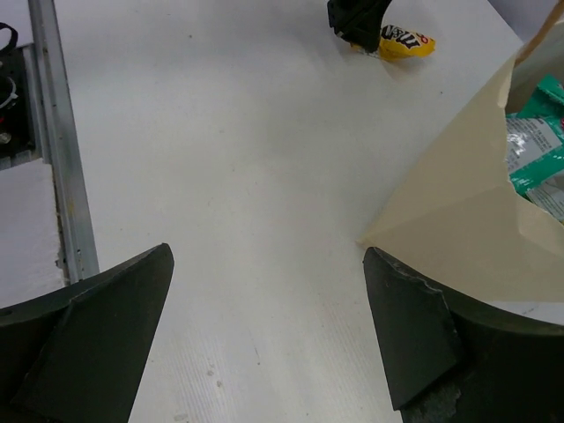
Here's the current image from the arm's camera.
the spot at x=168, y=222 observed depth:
45.2 cm
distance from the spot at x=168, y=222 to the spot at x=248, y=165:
13.1 cm
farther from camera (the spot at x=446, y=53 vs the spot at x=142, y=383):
the spot at x=446, y=53
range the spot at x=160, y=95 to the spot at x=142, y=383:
40.2 cm
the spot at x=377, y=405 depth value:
36.7 cm
